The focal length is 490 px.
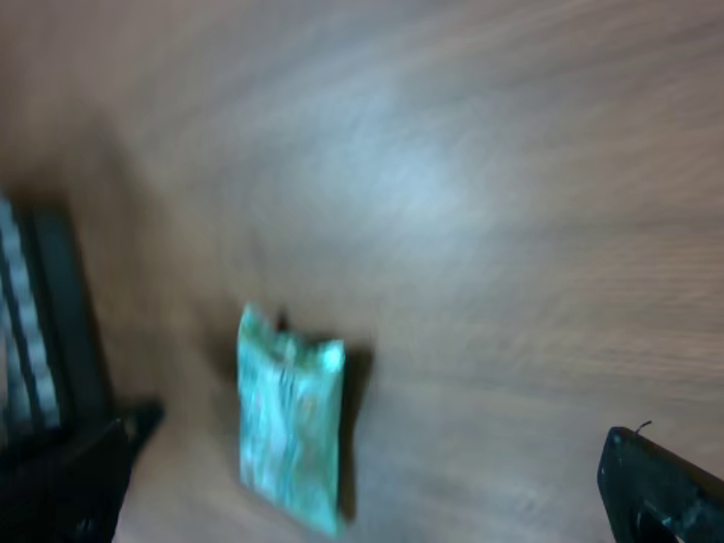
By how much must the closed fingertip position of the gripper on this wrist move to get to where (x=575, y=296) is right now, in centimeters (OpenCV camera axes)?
(8.4, -2.5, 9.8)

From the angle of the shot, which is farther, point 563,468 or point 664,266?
point 563,468

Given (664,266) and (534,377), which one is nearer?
(664,266)

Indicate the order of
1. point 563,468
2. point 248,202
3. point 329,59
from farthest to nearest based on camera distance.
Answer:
point 248,202 > point 329,59 > point 563,468

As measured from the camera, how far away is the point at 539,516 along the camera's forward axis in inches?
8.58

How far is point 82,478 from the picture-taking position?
0.260 feet

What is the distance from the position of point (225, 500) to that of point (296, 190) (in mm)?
262

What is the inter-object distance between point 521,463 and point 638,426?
0.182 feet

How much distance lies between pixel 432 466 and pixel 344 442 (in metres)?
0.060

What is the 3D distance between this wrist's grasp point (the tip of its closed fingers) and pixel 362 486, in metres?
0.212

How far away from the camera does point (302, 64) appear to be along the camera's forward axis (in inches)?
10.29

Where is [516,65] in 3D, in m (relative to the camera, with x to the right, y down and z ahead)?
(0.061, -0.081, 0.192)

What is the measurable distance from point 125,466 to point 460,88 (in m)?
0.185

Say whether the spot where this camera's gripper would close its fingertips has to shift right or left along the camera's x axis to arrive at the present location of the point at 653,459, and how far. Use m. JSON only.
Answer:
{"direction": "right", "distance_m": 0.047}

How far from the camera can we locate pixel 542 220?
7.71 inches

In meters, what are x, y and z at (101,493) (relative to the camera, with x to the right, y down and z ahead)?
(-0.046, 0.039, 0.085)

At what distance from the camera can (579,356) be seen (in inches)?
7.68

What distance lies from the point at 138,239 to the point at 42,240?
0.473 ft

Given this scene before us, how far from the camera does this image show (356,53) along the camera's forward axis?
238 millimetres

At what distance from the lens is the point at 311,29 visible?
254 mm

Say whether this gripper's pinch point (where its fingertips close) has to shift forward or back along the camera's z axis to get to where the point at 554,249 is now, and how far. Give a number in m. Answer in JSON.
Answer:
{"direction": "forward", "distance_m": 0.100}

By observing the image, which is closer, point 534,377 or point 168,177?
point 534,377

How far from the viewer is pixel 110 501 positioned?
88 mm

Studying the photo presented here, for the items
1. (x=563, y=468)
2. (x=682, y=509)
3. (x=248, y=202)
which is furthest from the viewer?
(x=248, y=202)

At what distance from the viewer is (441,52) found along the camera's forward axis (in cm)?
21.1

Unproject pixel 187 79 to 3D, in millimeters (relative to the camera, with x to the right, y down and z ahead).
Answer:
(-117, -129, 327)

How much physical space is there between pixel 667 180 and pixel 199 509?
419mm
